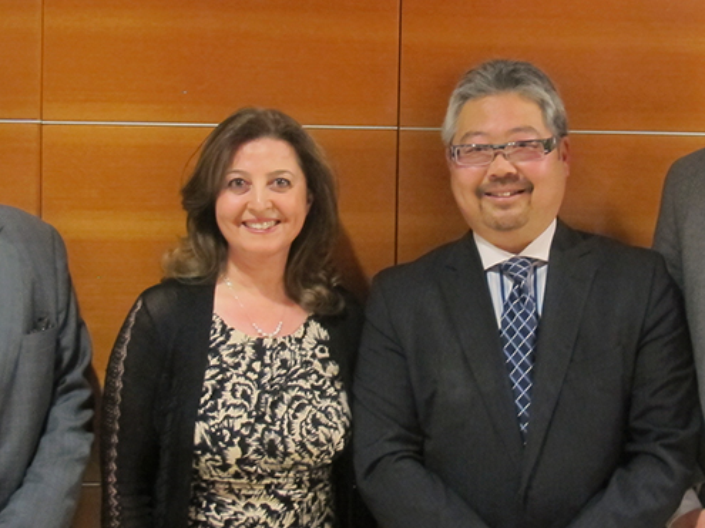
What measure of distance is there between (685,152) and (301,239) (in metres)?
1.47

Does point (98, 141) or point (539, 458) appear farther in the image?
point (98, 141)

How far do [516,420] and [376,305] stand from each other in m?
0.51

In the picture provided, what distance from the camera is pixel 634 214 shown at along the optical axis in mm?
2941

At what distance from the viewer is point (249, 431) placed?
7.22 feet

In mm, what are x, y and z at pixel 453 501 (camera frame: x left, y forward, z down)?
(-261, 2083, 615)

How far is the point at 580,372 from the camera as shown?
7.05 ft

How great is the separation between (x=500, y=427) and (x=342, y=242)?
97 centimetres

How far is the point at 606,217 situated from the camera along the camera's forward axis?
2924 millimetres

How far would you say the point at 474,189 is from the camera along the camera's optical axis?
7.55ft

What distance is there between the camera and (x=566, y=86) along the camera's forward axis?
114 inches

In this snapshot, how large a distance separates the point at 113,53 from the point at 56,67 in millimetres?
196

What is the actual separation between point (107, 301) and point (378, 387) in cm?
106

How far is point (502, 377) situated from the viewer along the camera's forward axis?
2.15 metres

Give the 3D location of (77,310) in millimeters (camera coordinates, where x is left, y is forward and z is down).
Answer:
(865, 2495, 148)

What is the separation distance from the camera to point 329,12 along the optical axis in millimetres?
2765

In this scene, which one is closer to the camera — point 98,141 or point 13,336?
point 13,336

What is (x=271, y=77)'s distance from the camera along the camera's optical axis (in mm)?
2750

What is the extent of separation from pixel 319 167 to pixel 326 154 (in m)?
0.23

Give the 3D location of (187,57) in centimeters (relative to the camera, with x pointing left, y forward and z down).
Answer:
(56, 271, -70)

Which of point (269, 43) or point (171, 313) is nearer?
point (171, 313)
